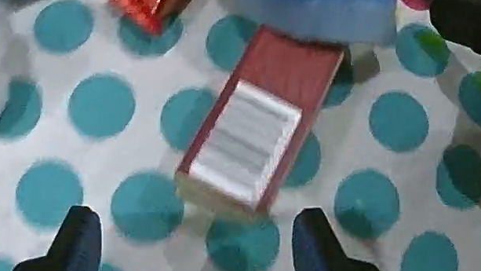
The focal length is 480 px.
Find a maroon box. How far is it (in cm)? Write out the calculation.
Location: (240, 157)
Endpoints: (217, 99), (304, 142)
Size in the image = √((304 − 217)² + (142 − 99)²) = 97 px
True size ≈ 2.8 cm
Distance from the camera = focal length × true size ÷ size in the image = 480 × 2.8 ÷ 97 = 13.9 cm
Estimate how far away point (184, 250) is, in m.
0.152
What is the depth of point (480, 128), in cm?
16.8
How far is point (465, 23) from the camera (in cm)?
14.7
